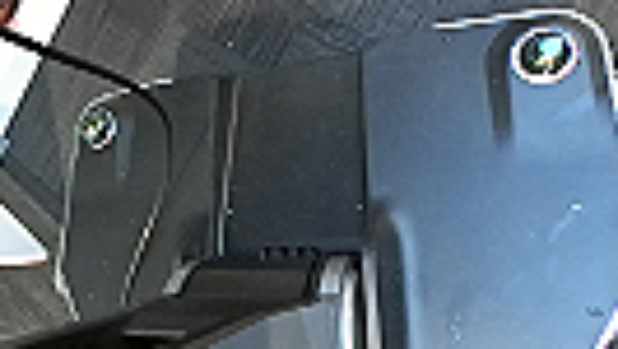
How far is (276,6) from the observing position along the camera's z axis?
2.587 feet

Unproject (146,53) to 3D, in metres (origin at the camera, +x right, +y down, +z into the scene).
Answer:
(-0.352, -0.262, 0.873)

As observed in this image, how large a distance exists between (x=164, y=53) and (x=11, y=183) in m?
0.504

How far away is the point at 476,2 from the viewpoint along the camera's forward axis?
0.684 metres

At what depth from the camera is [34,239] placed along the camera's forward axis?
856 mm

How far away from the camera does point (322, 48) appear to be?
757 mm

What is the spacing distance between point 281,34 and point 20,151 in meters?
0.694

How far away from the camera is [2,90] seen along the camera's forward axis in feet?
3.049

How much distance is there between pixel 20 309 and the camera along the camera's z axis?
2.980ft

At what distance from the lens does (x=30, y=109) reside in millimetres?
956

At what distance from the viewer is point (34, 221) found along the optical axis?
0.920 meters

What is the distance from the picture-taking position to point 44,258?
829 millimetres

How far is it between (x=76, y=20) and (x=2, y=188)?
1.450 ft

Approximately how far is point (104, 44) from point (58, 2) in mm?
164

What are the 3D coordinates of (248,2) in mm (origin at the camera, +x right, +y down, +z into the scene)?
(-120, -341, 807)

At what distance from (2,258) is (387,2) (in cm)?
86.3

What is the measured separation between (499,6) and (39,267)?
107.0 cm

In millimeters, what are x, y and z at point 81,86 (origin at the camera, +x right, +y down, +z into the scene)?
(-519, -201, 914)
